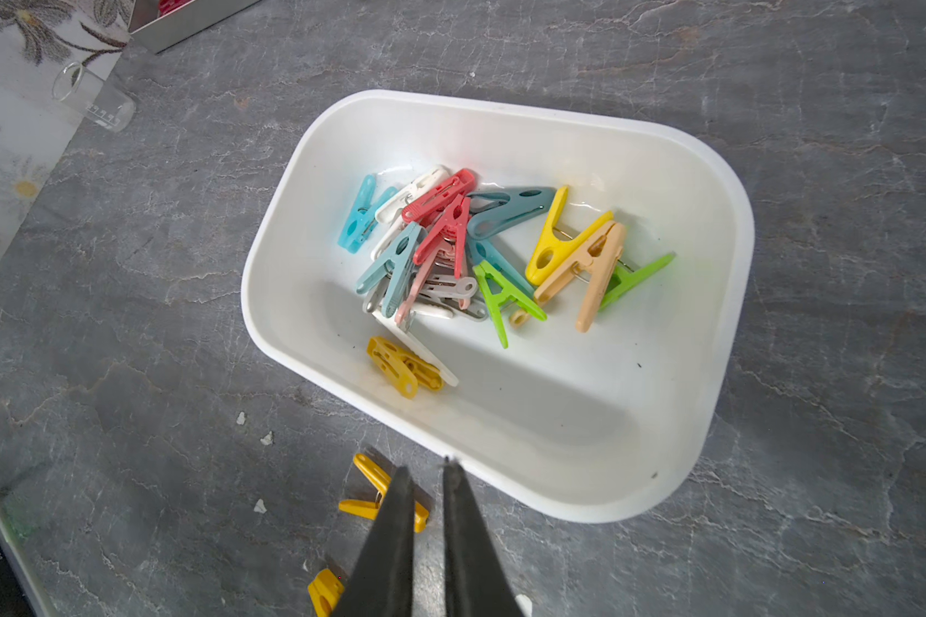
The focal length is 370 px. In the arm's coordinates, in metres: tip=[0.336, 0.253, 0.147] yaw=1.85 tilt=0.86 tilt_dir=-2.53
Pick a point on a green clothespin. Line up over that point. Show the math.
Green clothespin: pixel (487, 272)
Going straight down, the gripper lands at: (483, 461)
Offset right in the picture ≈ -0.001 m
Offset up in the picture ≈ 0.093 m
Picture right, in the arm's axes = (cos(yaw), sin(yaw)) = (cos(1.85), sin(1.85)) = (-0.276, 0.961)
Picture up, in the arm's axes = (-sin(yaw), cos(yaw)) = (-0.961, -0.276)
Move = offset right × picture right + offset up × picture up = -0.001 × (-0.276, 0.961) + 0.093 × (-0.961, -0.276) = (-0.089, -0.027) m
New position = tip + move = (0.336, 0.253) + (-0.089, -0.027) = (0.247, 0.226) m
Length of the move = √((-0.089)² + (-0.027)²) = 0.093 m
Lined up before the move (within 0.02 m)? 0.093 ≥ 0.02, so no
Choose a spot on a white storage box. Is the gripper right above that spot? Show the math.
White storage box: pixel (576, 418)
Going straight down, the gripper lands at: (483, 461)
Offset right in the picture ≈ 0.039 m
Offset up in the picture ≈ 0.017 m
Picture right, in the arm's axes = (cos(yaw), sin(yaw)) = (cos(1.85), sin(1.85)) = (-0.276, 0.961)
Picture up, in the arm's axes = (-sin(yaw), cos(yaw)) = (-0.961, -0.276)
Move = offset right × picture right + offset up × picture up = 0.039 × (-0.276, 0.961) + 0.017 × (-0.961, -0.276) = (-0.027, 0.033) m
New position = tip + move = (0.336, 0.253) + (-0.027, 0.033) = (0.309, 0.286) m
Length of the move = √((-0.027)² + 0.033²) = 0.043 m
Lined up (within 0.02 m)? 0.043 ≥ 0.02, so no
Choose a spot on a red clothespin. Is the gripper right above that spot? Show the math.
Red clothespin: pixel (454, 187)
Going straight down, the gripper lands at: (483, 461)
Offset right in the picture ≈ -0.021 m
Offset up in the picture ≈ 0.153 m
Picture right, in the arm's axes = (cos(yaw), sin(yaw)) = (cos(1.85), sin(1.85)) = (-0.276, 0.961)
Picture up, in the arm's axes = (-sin(yaw), cos(yaw)) = (-0.961, -0.276)
Move = offset right × picture right + offset up × picture up = -0.021 × (-0.276, 0.961) + 0.153 × (-0.961, -0.276) = (-0.141, -0.062) m
New position = tip + move = (0.336, 0.253) + (-0.141, -0.062) = (0.195, 0.191) m
Length of the move = √((-0.141)² + (-0.062)²) = 0.154 m
Lined up (within 0.02 m)? 0.154 ≥ 0.02, so no
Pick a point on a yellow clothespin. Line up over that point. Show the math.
Yellow clothespin: pixel (355, 507)
Going straight down, the gripper lands at: (483, 461)
Offset right in the picture ≈ -0.091 m
Offset up in the picture ≈ -0.032 m
Picture right, in the arm's axes = (cos(yaw), sin(yaw)) = (cos(1.85), sin(1.85)) = (-0.276, 0.961)
Picture up, in the arm's axes = (-sin(yaw), cos(yaw)) = (-0.961, -0.276)
Move = offset right × picture right + offset up × picture up = -0.091 × (-0.276, 0.961) + (-0.032) × (-0.961, -0.276) = (0.056, -0.079) m
New position = tip + move = (0.336, 0.253) + (0.056, -0.079) = (0.392, 0.174) m
Length of the move = √(0.056² + (-0.079)²) = 0.097 m
Lined up before the move (within 0.02 m)? 0.097 ≥ 0.02, so no
